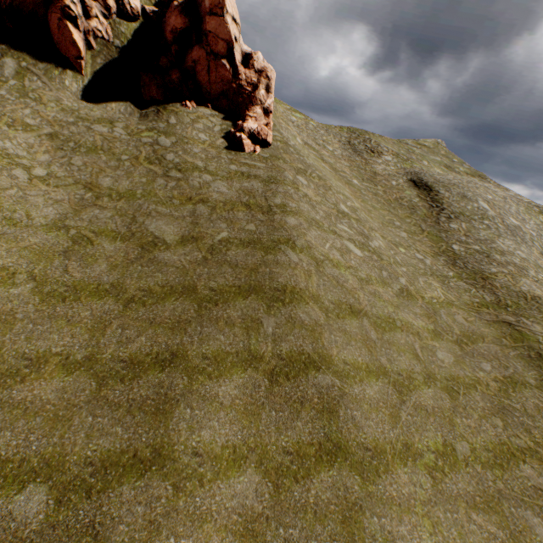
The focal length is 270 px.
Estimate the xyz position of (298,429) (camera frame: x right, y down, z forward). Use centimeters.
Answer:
(96, 568, 975)

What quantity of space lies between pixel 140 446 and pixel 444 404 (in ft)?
41.6

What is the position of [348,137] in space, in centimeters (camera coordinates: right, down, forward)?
(1216, -2116, 4300)

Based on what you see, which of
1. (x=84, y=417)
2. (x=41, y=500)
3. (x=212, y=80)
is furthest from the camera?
(x=212, y=80)

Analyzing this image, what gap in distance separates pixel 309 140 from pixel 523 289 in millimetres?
26691

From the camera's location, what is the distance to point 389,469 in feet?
31.7

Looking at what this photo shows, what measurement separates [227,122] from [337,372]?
20.8 metres

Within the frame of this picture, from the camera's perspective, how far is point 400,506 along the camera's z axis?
8.95m

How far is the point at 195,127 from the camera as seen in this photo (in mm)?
20734

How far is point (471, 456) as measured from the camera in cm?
1105

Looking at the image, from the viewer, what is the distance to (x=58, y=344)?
9.91 metres

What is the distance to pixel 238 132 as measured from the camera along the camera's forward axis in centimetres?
2097

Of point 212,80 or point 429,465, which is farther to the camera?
point 212,80

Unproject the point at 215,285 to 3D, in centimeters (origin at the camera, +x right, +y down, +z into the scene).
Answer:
(-259, 65, 1267)

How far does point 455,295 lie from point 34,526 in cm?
2441

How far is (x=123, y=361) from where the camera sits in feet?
32.8

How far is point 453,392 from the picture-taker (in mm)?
13188

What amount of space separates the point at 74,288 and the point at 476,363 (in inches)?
812

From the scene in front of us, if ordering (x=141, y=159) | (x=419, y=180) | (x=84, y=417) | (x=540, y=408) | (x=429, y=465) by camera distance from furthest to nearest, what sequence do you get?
(x=419, y=180) > (x=141, y=159) > (x=540, y=408) > (x=429, y=465) > (x=84, y=417)

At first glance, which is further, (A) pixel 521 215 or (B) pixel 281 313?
(A) pixel 521 215

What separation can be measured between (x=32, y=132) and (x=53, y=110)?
2735mm

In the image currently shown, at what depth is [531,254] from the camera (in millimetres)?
28578

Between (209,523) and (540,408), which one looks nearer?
(209,523)
